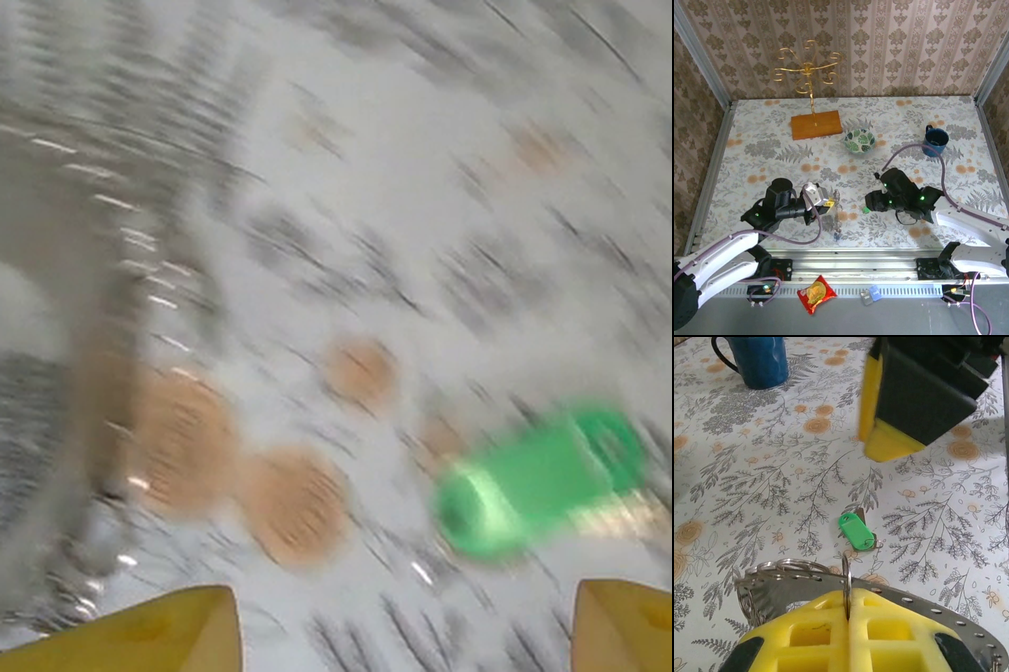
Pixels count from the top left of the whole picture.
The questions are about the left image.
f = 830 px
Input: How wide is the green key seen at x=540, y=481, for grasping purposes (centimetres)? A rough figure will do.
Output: 2 cm.
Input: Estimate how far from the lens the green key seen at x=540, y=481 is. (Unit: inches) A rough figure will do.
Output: 7 in.
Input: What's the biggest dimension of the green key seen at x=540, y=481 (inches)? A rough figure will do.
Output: 2 in.
